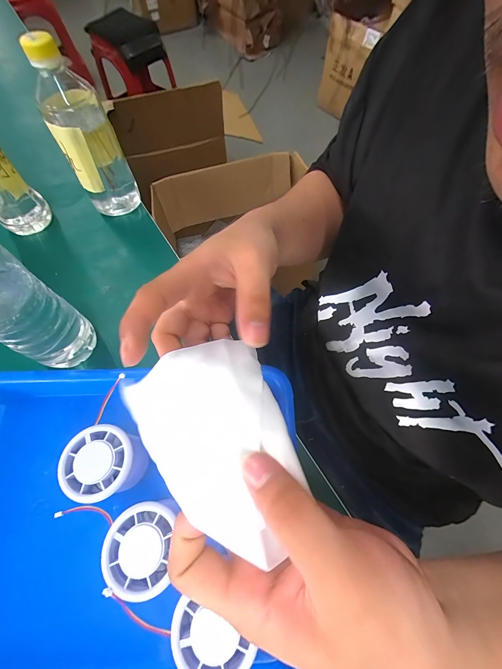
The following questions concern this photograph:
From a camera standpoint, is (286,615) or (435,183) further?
(435,183)

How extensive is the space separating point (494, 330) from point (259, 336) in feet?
0.527

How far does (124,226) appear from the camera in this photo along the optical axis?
40.8 centimetres

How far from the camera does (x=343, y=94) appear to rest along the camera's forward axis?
151.4 centimetres

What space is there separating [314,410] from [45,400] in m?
0.318

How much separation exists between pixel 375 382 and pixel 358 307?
8.7 centimetres

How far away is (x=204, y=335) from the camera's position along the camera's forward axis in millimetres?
229

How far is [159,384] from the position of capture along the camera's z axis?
192 mm

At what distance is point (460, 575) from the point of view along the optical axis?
16.8 cm

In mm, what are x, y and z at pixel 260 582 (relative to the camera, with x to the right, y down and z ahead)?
(5, 118, 130)

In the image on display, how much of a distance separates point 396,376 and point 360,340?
5.3cm

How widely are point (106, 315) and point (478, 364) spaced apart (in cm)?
37.2

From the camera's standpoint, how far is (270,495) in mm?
127

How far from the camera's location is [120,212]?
0.411 metres

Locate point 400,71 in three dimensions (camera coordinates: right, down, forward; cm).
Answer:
(11.6, -20.3, 21.1)

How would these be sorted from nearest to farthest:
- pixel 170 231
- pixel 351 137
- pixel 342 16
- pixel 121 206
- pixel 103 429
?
pixel 103 429 → pixel 351 137 → pixel 121 206 → pixel 170 231 → pixel 342 16

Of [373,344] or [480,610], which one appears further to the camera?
[373,344]

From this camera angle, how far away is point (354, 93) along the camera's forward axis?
257 mm

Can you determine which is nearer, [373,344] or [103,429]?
[103,429]

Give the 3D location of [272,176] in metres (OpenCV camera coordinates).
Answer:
(0.082, -0.597, 1.031)

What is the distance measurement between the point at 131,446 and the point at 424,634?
206 mm

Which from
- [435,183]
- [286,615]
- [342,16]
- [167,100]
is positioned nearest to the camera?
[286,615]

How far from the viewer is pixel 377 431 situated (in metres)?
0.292
